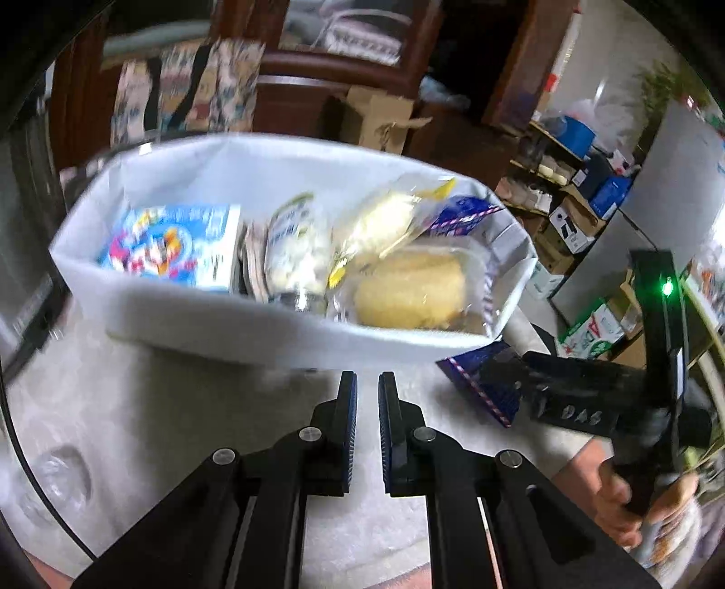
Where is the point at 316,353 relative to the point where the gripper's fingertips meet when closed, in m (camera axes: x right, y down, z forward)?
(-0.024, -0.013, 0.004)

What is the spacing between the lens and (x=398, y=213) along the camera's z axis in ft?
0.587

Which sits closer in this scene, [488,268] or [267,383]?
[267,383]

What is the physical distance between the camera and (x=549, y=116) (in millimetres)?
795

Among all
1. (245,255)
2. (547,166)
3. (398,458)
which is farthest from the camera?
(547,166)

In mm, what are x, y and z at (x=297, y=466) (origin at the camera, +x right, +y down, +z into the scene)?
(-18, 41, 62)

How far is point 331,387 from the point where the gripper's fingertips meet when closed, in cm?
5.6

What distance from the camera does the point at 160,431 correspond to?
124mm

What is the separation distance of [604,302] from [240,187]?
4.597 feet

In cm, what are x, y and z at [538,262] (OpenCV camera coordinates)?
(93.2, -25.3, 129.7)

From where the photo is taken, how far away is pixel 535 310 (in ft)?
4.179

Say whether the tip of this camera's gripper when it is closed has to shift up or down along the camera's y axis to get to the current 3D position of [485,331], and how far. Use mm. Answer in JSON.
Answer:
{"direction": "up", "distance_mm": 23}

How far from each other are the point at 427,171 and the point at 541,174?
1088mm

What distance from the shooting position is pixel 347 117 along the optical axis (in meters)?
0.451

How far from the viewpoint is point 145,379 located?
140 mm

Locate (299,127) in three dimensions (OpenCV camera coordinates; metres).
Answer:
(-0.139, -0.375, 0.481)

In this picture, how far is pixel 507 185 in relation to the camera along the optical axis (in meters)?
0.981

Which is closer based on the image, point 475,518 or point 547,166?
point 475,518

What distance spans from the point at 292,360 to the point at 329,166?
0.507ft

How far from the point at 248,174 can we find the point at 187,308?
140mm

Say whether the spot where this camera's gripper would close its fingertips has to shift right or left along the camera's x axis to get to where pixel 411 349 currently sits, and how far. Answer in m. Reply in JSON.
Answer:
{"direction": "right", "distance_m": 0.021}

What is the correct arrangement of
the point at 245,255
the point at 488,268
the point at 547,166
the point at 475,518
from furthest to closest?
the point at 547,166
the point at 488,268
the point at 245,255
the point at 475,518

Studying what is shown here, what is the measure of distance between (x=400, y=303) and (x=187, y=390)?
0.492ft

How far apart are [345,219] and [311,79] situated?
1.515 ft

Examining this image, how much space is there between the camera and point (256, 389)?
16.3 centimetres

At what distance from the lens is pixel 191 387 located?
5.89 inches
